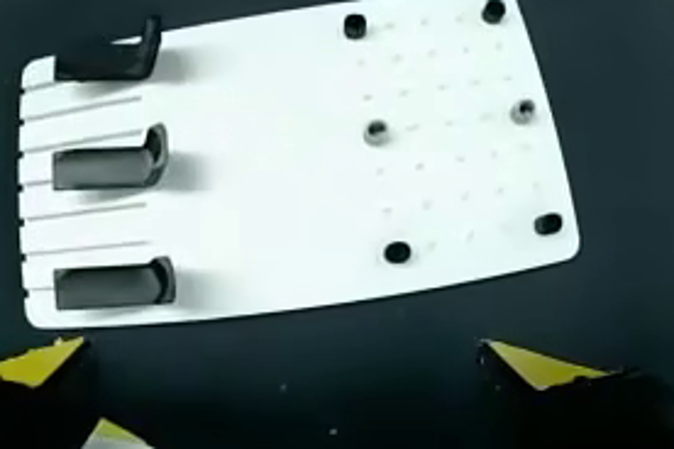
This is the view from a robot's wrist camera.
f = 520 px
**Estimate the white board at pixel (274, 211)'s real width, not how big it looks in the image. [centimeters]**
15.7 cm

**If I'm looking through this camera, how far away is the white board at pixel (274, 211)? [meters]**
0.255 m

